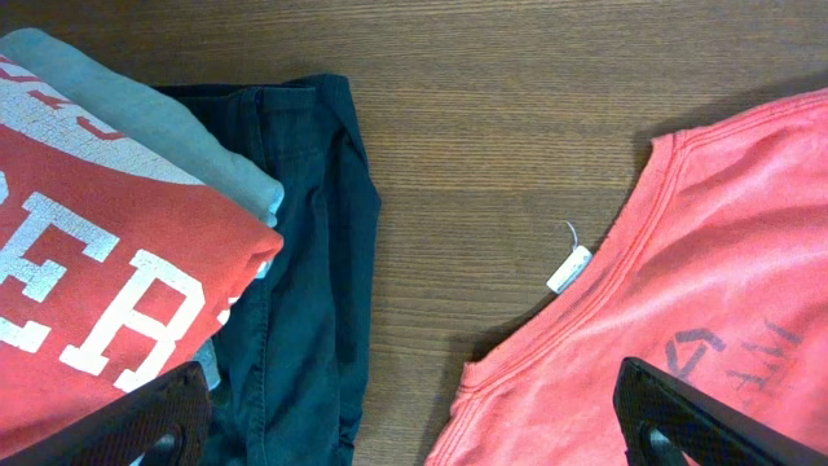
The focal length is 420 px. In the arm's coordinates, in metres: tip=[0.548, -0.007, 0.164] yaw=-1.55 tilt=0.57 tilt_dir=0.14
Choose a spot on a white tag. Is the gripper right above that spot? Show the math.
White tag: pixel (576, 263)
Spot straight below the gripper: (435, 319)
Gap right in the image ≈ 0.085 m
Gap up in the image ≈ 0.034 m
Image right, in the arm's axes = (cos(yaw), sin(yaw)) = (cos(-1.55), sin(-1.55)) = (0.021, -1.000)
Image up, in the arm's axes = (-sin(yaw), cos(yaw)) = (1.000, 0.021)
Move = gap right × image right + gap up × image up = 0.085 × (0.021, -1.000) + 0.034 × (1.000, 0.021) = (0.036, -0.084) m
Target = tip + move = (0.548, -0.007) + (0.036, -0.084) = (0.584, -0.091) m
Distance to move = √(0.036² + (-0.084)²) = 0.091 m
Lined up (within 0.02 m)? 0.091 ≥ 0.02, so no
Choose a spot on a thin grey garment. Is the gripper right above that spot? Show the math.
Thin grey garment: pixel (124, 102)
Spot straight below the gripper: (435, 319)
Gap right in the image ≈ -0.148 m
Gap up in the image ≈ 0.107 m
Image right, in the arm's axes = (cos(yaw), sin(yaw)) = (cos(-1.55), sin(-1.55)) = (0.021, -1.000)
Image up, in the arm's axes = (-sin(yaw), cos(yaw)) = (1.000, 0.021)
Move = gap right × image right + gap up × image up = -0.148 × (0.021, -1.000) + 0.107 × (1.000, 0.021) = (0.104, 0.150) m
Target = tip + move = (0.548, -0.007) + (0.104, 0.150) = (0.652, 0.143) m
Distance to move = √(0.104² + 0.150²) = 0.183 m
Lined up (within 0.02 m)? 0.183 ≥ 0.02, so no
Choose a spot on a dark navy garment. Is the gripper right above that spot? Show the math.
Dark navy garment: pixel (291, 341)
Spot straight below the gripper: (435, 319)
Gap right in the image ≈ -0.075 m
Gap up in the image ≈ -0.009 m
Image right, in the arm's axes = (cos(yaw), sin(yaw)) = (cos(-1.55), sin(-1.55)) = (0.021, -1.000)
Image up, in the arm's axes = (-sin(yaw), cos(yaw)) = (1.000, 0.021)
Move = gap right × image right + gap up × image up = -0.075 × (0.021, -1.000) + (-0.009) × (1.000, 0.021) = (-0.011, 0.075) m
Target = tip + move = (0.548, -0.007) + (-0.011, 0.075) = (0.537, 0.068) m
Distance to move = √((-0.011)² + 0.075²) = 0.076 m
Lined up (within 0.02 m)? 0.076 ≥ 0.02, so no
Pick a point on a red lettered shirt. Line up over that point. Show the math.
Red lettered shirt: pixel (696, 297)
Spot straight below the gripper: (435, 319)
Gap right in the image ≈ 0.153 m
Gap up in the image ≈ 0.015 m
Image right, in the arm's axes = (cos(yaw), sin(yaw)) = (cos(-1.55), sin(-1.55)) = (0.021, -1.000)
Image up, in the arm's axes = (-sin(yaw), cos(yaw)) = (1.000, 0.021)
Move = gap right × image right + gap up × image up = 0.153 × (0.021, -1.000) + 0.015 × (1.000, 0.021) = (0.018, -0.153) m
Target = tip + move = (0.548, -0.007) + (0.018, -0.153) = (0.566, -0.160) m
Distance to move = √(0.018² + (-0.153)²) = 0.154 m
Lined up already (within 0.02 m)? 0.154 ≥ 0.02, so no
